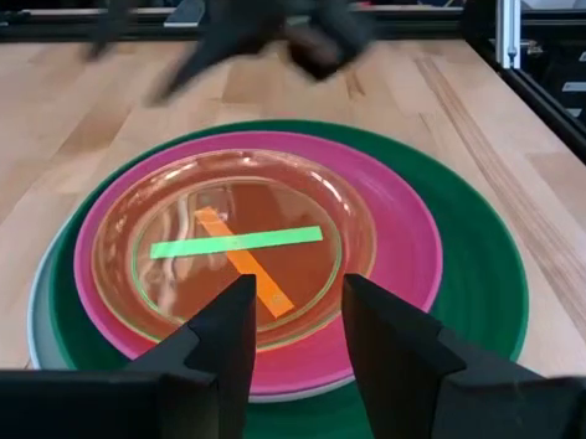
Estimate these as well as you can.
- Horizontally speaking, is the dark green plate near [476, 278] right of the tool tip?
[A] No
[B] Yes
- B
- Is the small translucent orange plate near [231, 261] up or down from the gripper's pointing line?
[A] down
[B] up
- A
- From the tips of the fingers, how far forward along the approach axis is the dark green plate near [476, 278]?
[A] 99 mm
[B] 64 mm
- A
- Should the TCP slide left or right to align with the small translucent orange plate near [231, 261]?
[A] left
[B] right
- A
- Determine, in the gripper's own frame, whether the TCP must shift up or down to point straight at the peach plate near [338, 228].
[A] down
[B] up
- A
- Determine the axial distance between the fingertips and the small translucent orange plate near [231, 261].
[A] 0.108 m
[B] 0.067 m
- A
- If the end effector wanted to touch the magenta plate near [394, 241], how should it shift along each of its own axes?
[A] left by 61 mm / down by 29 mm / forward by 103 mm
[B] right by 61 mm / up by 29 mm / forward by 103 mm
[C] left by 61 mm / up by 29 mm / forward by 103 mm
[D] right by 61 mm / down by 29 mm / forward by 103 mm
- D
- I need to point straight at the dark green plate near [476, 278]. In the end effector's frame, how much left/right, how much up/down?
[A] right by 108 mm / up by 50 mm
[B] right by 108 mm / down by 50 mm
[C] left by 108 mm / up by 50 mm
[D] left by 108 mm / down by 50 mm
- B
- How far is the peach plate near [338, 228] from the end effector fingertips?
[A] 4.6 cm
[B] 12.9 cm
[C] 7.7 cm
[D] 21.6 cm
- B
